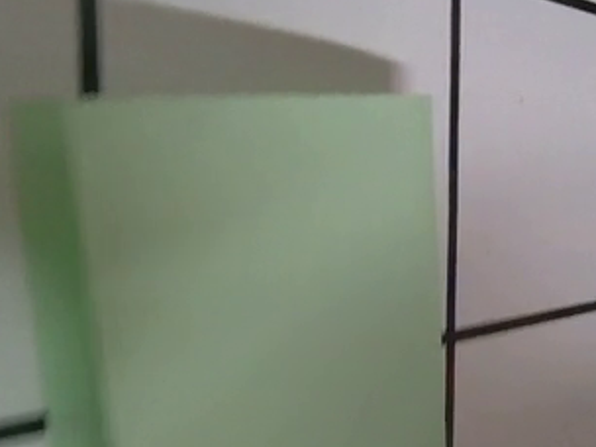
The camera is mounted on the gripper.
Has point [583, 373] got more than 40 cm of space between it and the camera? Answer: No.
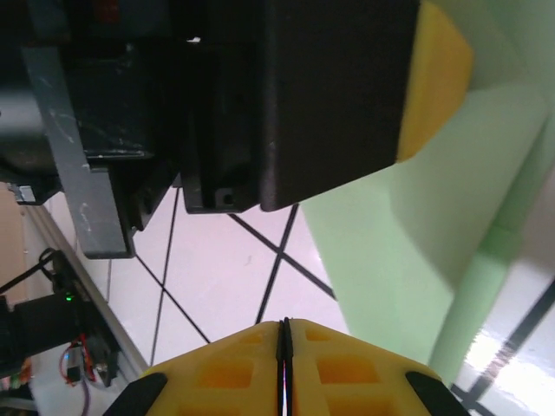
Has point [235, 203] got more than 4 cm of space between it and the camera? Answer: Yes.
